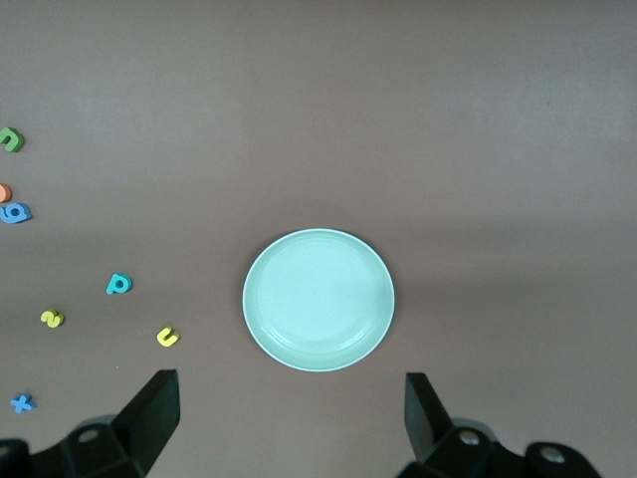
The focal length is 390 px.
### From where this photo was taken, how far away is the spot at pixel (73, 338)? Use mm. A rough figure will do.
I'd say 538 millimeters.

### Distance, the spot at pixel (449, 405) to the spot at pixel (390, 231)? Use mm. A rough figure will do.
Estimated: 277 millimeters.

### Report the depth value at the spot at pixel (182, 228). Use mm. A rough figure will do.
Roughly 506 millimeters.

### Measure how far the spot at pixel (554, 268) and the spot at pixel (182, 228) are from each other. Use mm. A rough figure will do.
I'd say 502 millimeters.

